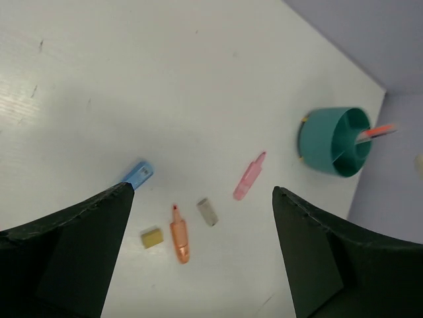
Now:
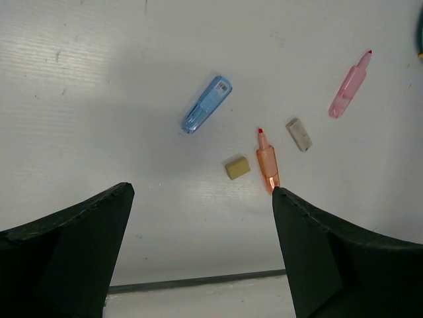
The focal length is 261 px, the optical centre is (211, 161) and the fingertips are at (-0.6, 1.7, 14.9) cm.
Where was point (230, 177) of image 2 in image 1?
[145, 246]
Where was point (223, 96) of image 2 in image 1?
[145, 178]
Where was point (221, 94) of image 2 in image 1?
[143, 176]
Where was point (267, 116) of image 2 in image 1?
[181, 195]
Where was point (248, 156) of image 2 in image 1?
[163, 228]
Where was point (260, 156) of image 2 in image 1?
[173, 229]
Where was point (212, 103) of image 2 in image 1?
[136, 181]
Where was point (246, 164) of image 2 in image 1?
[160, 235]
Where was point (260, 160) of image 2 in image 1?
[173, 232]
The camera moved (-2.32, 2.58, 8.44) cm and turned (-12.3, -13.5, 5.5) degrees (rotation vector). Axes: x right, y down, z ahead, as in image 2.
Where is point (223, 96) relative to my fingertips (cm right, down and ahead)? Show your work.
Match in image 1: (145, 178)
Lens distortion: small
Without the rotation = (145, 178) rotated by (12.3, 13.5, -5.5) degrees = (207, 125)
Parallax in y = 125 − 96 = 29 px
Pixels from centre = 125 − 161 = -36 px
Depth = (focal length × move down − pixels from centre × move ahead) ÷ parallax = (261 × 2.58 − (-36) × 8.44) ÷ 29 = (673.38 − (-303.84)) ÷ 29 = 977.22 ÷ 29 = 33.7 cm
Right of the camera = (x − centre x) × depth ÷ focal length = (223 − 211) × 33.7 ÷ 261 = 1.5 cm
Down from the camera = (y − centre y) × depth ÷ focal length = (96 − 161) × 33.7 ÷ 261 = -8.4 cm
Offset = (right, down, depth) − fingertips = (1.5, -8.4, 33.7) − (-0.6, 1.7, 14.9) = (2.1, -10.1, 18.8) cm
Between the fingers? no
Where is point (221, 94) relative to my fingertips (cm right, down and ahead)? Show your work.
Match in image 1: (143, 176)
Lens distortion: small
Without the rotation = (143, 176) rotated by (12.3, 13.5, -5.5) degrees = (205, 123)
Parallax in y = 123 − 94 = 29 px
Pixels from centre = 123 − 161 = -38 px
Depth = (focal length × move down − pixels from centre × move ahead) ÷ parallax = (261 × 2.58 − (-38) × 8.44) ÷ 29 = (673.38 − (-320.72)) ÷ 29 = 994.1 ÷ 29 = 34.3 cm
Right of the camera = (x − centre x) × depth ÷ focal length = (221 − 211) × 34.3 ÷ 261 = 1.3 cm
Down from the camera = (y − centre y) × depth ÷ focal length = (94 − 161) × 34.3 ÷ 261 = -8.8 cm
Offset = (right, down, depth) − fingertips = (1.3, -8.8, 34.3) − (-0.6, 1.7, 14.9) = (1.9, -10.5, 19.4) cm
Between the fingers? no
